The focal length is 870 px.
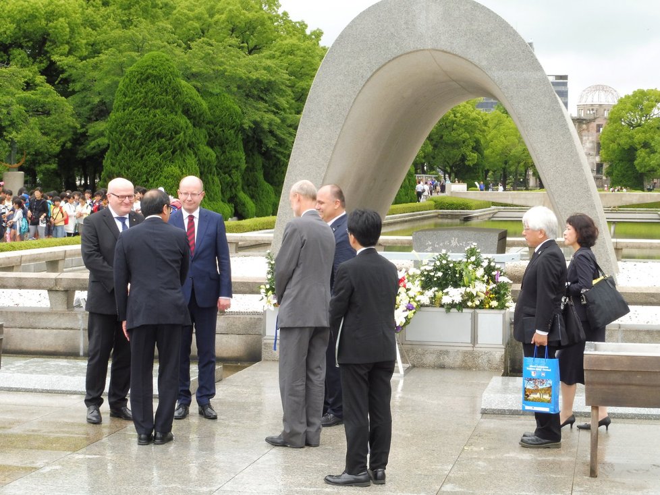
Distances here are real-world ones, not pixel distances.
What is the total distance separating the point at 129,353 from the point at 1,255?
282 inches

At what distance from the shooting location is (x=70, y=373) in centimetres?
816

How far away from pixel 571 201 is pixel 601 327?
433 centimetres

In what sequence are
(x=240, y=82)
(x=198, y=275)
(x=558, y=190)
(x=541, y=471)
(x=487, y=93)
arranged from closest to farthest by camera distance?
(x=541, y=471) < (x=198, y=275) < (x=558, y=190) < (x=487, y=93) < (x=240, y=82)

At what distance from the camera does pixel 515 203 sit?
5519 cm

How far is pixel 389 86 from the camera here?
11578 mm

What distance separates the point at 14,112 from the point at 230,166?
24.9 ft

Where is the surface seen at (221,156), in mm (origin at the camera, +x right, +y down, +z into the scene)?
(-3896, -3289, 31391)

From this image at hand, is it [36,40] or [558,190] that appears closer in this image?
[558,190]

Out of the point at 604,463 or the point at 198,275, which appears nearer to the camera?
the point at 604,463

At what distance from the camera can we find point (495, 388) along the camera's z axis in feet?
24.6

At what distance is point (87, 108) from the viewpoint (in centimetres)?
3281

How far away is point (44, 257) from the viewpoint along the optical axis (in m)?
13.2

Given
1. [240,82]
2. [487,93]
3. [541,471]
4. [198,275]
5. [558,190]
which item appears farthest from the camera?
[240,82]

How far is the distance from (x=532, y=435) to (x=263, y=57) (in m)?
29.9

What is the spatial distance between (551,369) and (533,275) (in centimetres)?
64

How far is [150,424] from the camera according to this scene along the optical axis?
19.8ft

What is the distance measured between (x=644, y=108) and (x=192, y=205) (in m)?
70.1

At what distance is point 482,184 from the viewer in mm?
66375

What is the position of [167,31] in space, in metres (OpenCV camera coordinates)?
(-6.29, -8.39, 33.84)

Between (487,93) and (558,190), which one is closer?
(558,190)

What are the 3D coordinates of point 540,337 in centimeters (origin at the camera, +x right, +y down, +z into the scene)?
(140, 60, 579)

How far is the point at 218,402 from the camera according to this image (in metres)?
7.39
